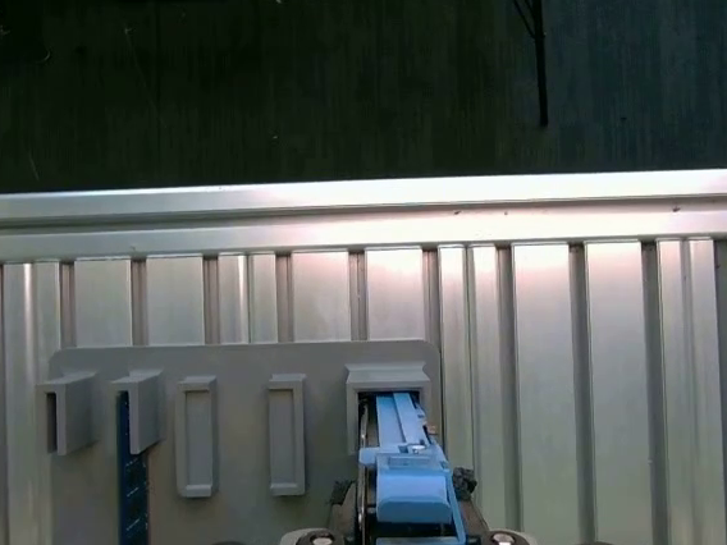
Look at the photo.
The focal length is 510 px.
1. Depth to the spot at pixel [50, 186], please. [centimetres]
112.5 cm
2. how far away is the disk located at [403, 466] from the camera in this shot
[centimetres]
12.6 cm
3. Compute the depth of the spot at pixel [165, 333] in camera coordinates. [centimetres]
27.3 cm
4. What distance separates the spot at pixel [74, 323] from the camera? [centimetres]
27.6 cm
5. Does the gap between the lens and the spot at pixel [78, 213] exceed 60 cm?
no
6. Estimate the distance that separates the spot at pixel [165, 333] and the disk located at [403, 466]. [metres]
0.188 m
